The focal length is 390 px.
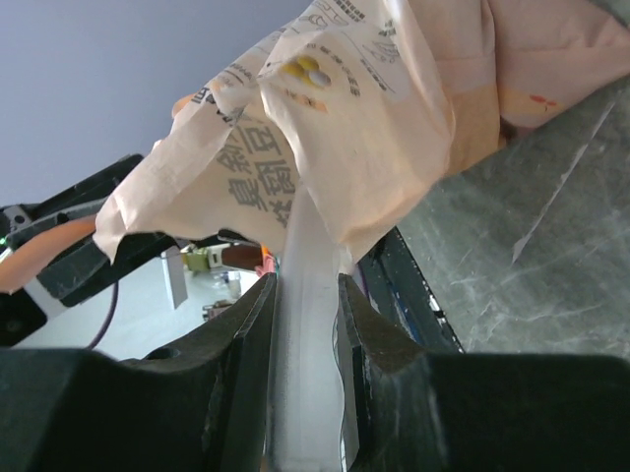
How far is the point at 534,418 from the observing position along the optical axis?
0.030 m

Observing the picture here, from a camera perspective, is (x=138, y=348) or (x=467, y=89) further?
(x=138, y=348)

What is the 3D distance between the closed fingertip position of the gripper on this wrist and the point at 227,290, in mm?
3138

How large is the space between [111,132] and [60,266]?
52.2cm

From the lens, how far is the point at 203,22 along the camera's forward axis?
0.599 meters

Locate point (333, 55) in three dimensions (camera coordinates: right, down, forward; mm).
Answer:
(4, -67, 145)

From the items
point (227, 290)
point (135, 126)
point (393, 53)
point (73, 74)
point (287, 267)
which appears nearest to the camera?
point (287, 267)

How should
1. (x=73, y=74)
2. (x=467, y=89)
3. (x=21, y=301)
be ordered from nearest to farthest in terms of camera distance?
(x=467, y=89), (x=21, y=301), (x=73, y=74)

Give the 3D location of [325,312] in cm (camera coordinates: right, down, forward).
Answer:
(0.1, 2.5, 12.5)

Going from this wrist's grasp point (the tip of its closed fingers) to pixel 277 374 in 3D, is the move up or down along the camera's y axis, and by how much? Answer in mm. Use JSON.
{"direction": "down", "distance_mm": 22}

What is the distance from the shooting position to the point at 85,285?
266mm

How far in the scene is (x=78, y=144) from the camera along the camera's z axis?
2.244ft

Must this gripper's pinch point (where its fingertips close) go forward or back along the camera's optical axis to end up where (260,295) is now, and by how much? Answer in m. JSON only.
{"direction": "back", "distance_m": 0.031}

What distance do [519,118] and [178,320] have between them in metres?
3.080

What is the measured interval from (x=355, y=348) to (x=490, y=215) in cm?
22.1

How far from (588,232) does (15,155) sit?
0.837 m

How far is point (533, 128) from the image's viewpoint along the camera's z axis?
0.204m

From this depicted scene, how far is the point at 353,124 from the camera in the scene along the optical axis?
14.0cm

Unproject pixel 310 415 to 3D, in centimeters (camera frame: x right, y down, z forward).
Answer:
(-0.3, 5.0, 10.6)

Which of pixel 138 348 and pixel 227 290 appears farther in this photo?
pixel 227 290

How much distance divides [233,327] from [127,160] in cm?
23.2

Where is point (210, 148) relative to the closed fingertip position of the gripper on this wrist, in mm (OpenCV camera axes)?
(-48, -59, 35)

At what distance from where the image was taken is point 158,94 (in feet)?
2.157

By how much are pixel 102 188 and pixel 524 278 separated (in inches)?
11.29

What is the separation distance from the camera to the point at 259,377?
0.098 m

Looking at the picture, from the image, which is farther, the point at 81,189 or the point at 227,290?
the point at 227,290

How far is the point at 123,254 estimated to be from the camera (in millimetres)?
271
